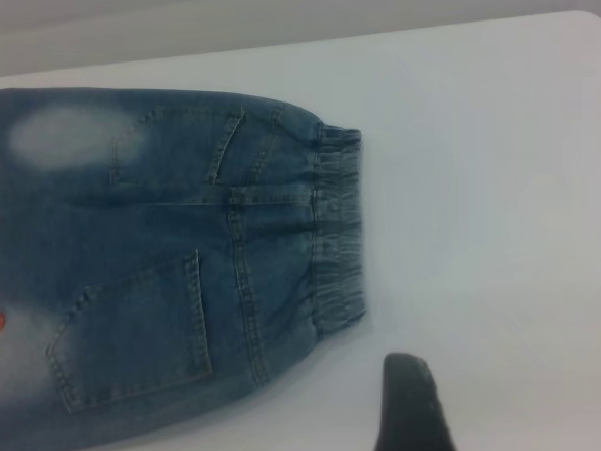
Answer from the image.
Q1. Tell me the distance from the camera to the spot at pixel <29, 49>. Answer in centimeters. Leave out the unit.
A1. 82.5

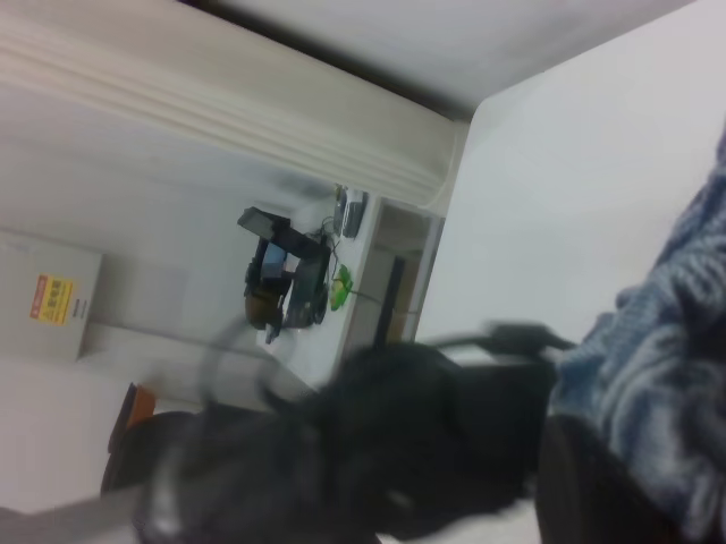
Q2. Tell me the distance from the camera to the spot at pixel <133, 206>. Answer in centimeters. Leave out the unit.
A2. 301.4

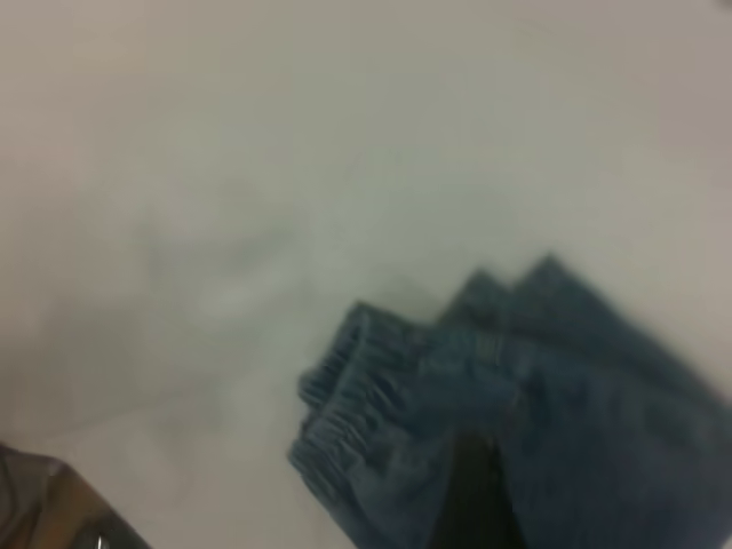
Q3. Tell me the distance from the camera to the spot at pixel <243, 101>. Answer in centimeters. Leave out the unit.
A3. 55.5

